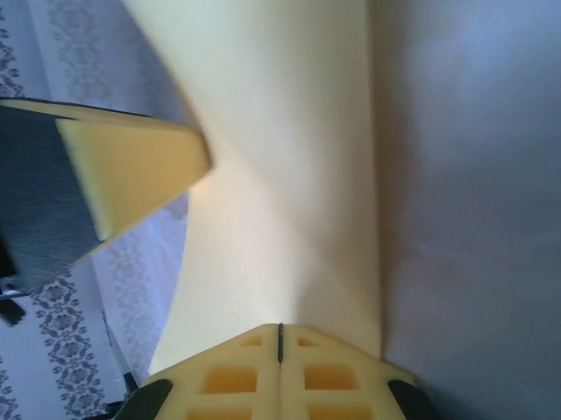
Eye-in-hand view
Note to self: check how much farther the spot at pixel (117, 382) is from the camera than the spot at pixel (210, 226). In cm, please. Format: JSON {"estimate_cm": 57.9}
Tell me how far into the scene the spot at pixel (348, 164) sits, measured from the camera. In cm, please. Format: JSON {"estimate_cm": 6.7}
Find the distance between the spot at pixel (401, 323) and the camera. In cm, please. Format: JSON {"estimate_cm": 6.5}
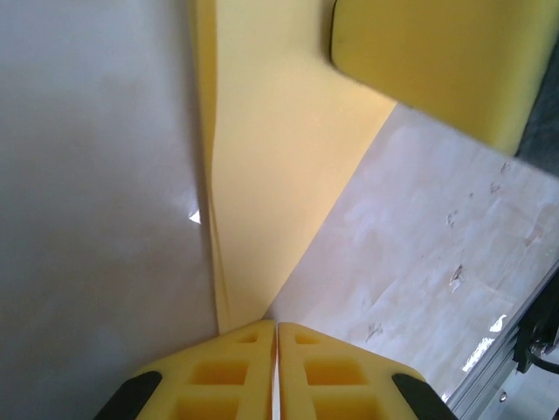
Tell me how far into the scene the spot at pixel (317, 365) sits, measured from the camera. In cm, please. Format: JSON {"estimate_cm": 7.1}
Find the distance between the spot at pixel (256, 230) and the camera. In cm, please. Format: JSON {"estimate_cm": 8.0}
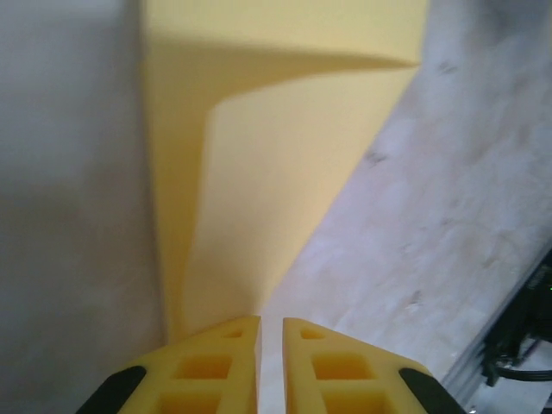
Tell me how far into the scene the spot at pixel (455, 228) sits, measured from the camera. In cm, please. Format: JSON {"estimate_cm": 18.6}
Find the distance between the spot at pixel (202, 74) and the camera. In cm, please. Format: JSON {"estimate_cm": 7.6}
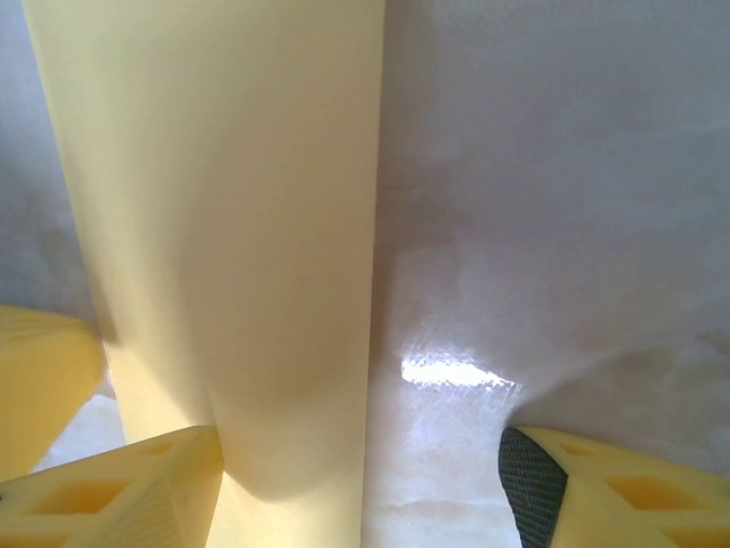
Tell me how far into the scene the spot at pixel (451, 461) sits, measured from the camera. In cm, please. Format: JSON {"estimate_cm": 10.0}
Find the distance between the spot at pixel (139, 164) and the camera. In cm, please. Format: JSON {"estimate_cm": 9.8}
